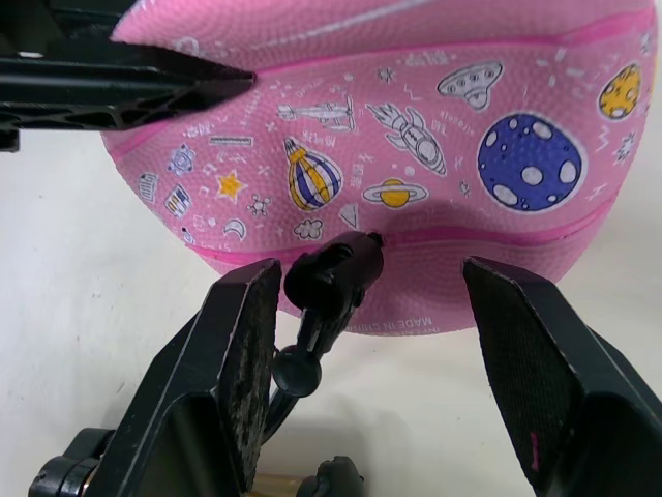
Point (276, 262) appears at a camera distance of 11.4 cm.
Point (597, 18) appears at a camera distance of 7.2 cm.
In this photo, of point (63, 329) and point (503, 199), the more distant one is point (63, 329).
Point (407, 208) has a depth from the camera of 11.9 cm.
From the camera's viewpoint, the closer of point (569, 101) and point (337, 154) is point (569, 101).
